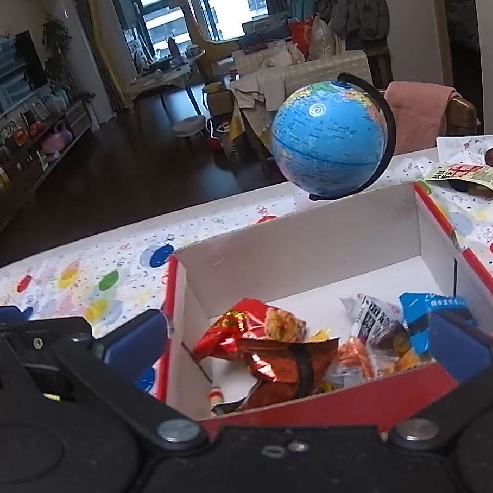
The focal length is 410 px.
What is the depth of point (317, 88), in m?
0.453
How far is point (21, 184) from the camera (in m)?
2.742
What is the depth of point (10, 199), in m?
2.575
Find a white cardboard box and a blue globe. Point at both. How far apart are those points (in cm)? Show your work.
White cardboard box: at (385, 242), depth ≈ 47.1 cm
Blue globe: at (328, 130), depth ≈ 43.0 cm
Offset across the image ≈ 14.2 cm
Depth offset = 47.1 − 43.0 = 4.1 cm
Distance = √(offset across the image² + depth offset²) = √(14.2² + 4.1²) = 14.8 cm
